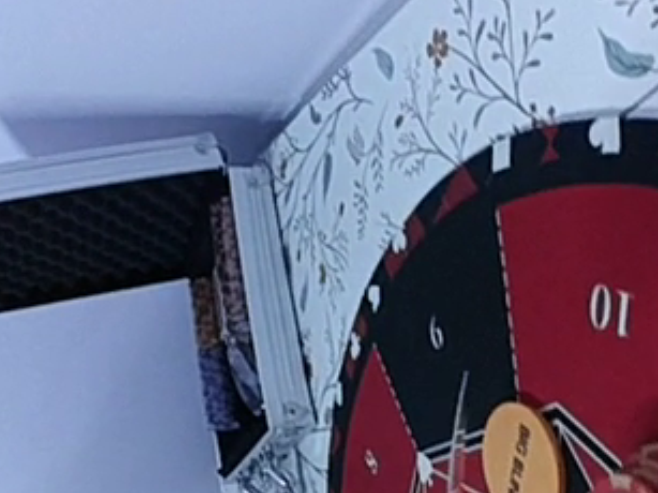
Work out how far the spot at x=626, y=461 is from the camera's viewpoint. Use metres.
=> 0.202m.
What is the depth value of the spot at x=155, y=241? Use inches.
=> 24.3in.
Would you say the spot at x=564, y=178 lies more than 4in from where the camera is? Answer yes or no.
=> Yes.
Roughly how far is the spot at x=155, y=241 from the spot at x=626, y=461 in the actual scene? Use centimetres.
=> 48.4cm.
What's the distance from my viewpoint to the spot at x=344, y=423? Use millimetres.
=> 423mm.
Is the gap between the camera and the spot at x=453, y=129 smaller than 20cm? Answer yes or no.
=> No.
